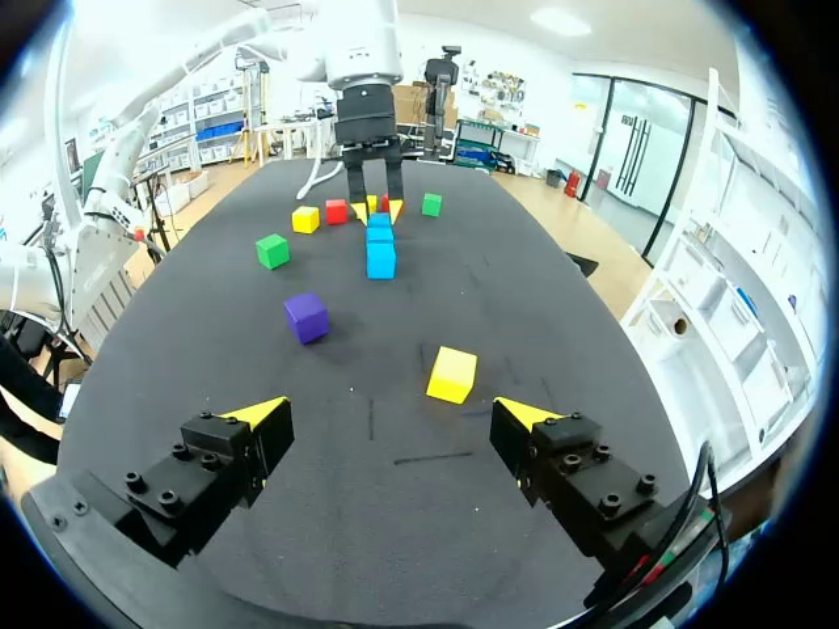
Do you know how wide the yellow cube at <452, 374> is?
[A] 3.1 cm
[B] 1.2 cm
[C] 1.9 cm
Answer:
A
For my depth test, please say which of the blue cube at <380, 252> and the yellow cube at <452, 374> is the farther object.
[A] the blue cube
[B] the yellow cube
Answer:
A
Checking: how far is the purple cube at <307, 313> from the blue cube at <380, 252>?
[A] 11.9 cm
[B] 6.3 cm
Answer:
A
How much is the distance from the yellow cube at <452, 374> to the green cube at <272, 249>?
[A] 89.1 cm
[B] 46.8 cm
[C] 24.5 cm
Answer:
C
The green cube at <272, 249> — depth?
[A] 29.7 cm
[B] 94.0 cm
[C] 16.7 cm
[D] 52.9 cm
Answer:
A
